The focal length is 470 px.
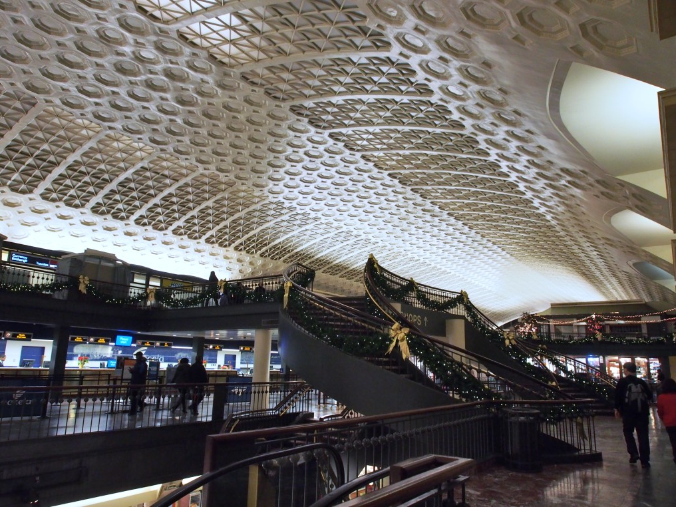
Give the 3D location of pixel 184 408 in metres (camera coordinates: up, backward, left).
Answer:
(-4.39, -13.43, 4.36)

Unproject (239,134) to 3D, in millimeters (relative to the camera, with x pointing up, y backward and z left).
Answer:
(5947, -23531, 4886)

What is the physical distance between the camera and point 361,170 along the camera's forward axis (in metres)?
28.0

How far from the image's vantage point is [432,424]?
6.97 metres

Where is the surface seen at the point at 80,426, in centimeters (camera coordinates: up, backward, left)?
(-389, -1061, 579)

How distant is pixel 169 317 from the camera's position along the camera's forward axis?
2056 centimetres

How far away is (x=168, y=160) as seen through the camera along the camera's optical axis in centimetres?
2797

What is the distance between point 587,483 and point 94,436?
9171mm

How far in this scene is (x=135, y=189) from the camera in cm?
2994

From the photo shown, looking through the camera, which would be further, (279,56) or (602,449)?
(279,56)

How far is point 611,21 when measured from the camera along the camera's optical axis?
364 inches

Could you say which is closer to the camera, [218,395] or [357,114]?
[218,395]

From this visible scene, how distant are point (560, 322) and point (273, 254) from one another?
1046 inches

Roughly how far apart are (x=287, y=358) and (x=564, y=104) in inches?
411

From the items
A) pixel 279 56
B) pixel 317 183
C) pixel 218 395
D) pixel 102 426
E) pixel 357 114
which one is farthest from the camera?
pixel 317 183

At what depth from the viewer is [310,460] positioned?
4016mm

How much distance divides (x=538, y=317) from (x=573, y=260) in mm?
5265

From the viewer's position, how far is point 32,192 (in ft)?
90.1

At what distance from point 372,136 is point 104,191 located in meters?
16.8

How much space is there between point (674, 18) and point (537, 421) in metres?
6.44

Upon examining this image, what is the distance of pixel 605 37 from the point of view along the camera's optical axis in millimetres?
9726

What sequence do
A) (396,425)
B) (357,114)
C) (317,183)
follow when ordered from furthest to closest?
(317,183) > (357,114) > (396,425)

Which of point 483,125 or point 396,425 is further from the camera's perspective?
point 483,125
